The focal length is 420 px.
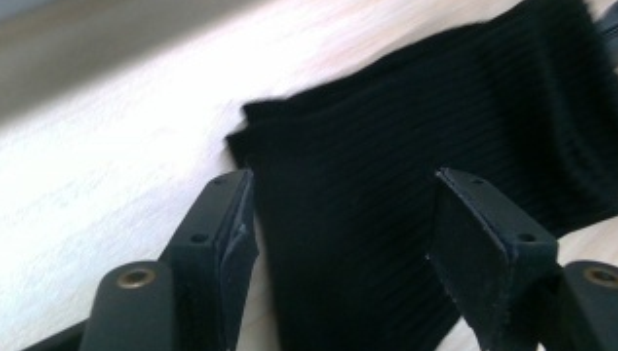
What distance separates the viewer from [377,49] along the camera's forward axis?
6.28 inches

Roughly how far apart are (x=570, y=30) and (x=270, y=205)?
0.113m

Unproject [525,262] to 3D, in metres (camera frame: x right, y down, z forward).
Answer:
(0.032, 0.013, 0.063)

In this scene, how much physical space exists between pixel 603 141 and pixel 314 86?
9.9 centimetres

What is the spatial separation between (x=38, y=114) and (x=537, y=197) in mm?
154

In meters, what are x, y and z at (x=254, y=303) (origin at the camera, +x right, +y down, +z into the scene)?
(-0.017, 0.039, 0.130)

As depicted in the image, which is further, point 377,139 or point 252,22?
point 252,22

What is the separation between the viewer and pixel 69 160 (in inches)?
4.80

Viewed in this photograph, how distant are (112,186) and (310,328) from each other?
7.1cm

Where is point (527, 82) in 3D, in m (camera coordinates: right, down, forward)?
(0.065, -0.028, 0.127)

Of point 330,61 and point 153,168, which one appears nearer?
point 153,168

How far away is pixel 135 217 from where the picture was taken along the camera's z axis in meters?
0.124

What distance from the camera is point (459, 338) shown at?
0.481 feet

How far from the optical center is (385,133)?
119mm

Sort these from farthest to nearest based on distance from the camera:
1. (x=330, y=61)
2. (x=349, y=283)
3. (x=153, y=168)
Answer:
(x=330, y=61) → (x=153, y=168) → (x=349, y=283)

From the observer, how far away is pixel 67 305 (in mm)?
115

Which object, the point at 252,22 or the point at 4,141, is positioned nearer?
the point at 4,141

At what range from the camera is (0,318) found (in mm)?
110

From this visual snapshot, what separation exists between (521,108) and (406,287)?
0.067 m

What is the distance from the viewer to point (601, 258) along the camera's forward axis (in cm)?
17.2

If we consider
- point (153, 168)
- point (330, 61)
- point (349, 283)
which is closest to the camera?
point (349, 283)

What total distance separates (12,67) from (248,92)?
7.0 cm

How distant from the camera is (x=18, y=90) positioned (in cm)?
12.1
